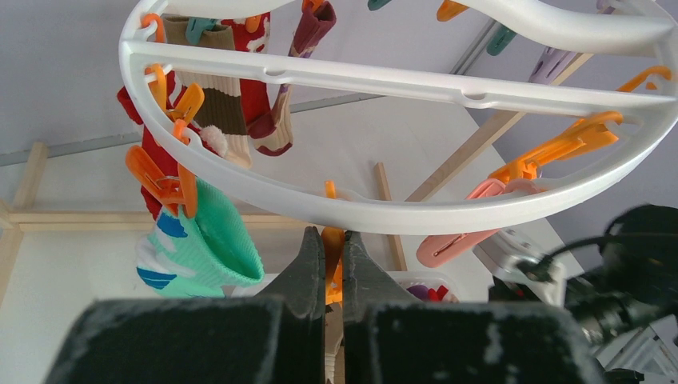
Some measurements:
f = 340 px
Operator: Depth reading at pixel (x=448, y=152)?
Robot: about 33.6 in
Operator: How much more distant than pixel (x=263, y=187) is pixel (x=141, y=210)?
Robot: about 17.1 in
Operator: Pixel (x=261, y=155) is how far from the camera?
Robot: about 26.8 in
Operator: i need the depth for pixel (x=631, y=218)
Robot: about 10.1 in
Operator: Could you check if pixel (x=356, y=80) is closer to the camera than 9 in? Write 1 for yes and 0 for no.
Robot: 1
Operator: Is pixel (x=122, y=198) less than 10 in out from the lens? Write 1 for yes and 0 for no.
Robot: 0
